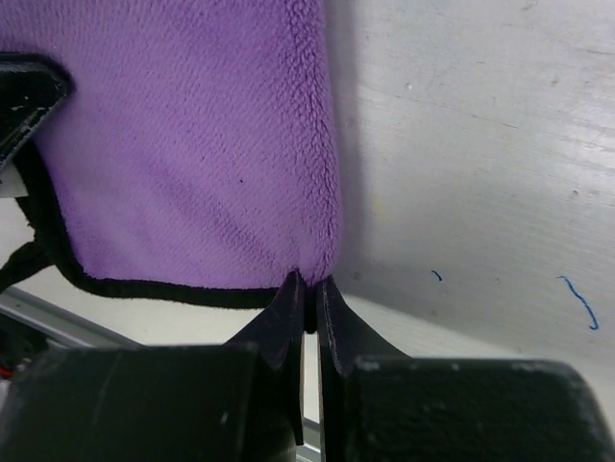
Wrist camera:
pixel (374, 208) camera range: 130 millimetres
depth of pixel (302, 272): 141 millimetres
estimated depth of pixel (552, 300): 124 millimetres
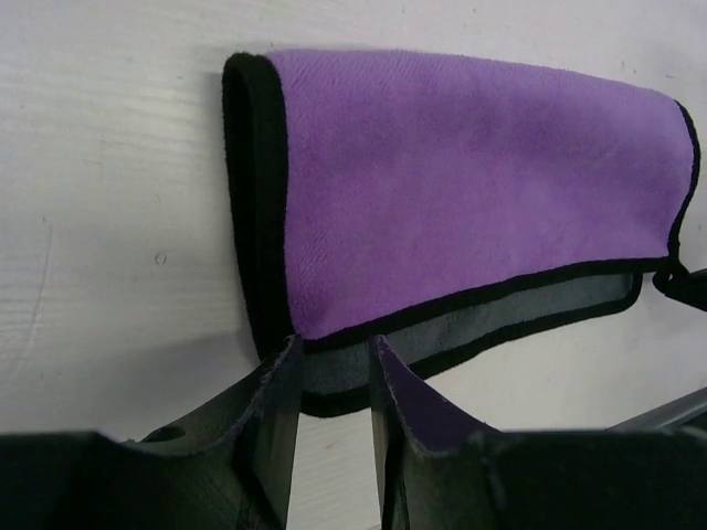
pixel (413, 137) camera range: 175 millimetres
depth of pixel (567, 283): 277 millimetres
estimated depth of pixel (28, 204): 131 millimetres
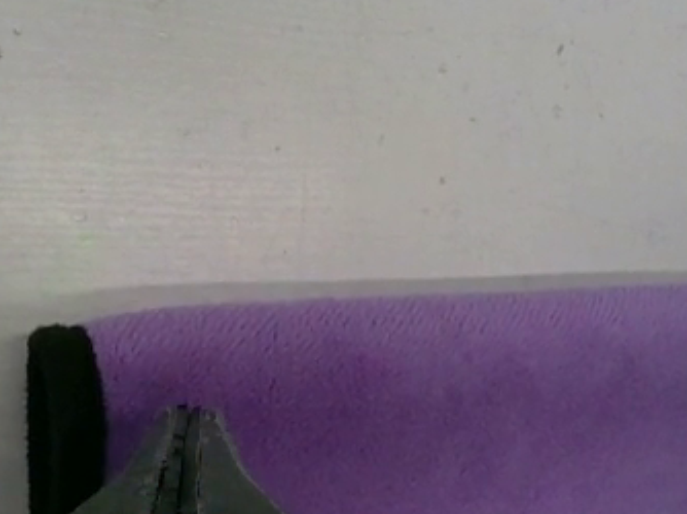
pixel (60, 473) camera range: 146 millimetres
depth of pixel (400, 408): 193 millimetres
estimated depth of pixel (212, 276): 190 millimetres
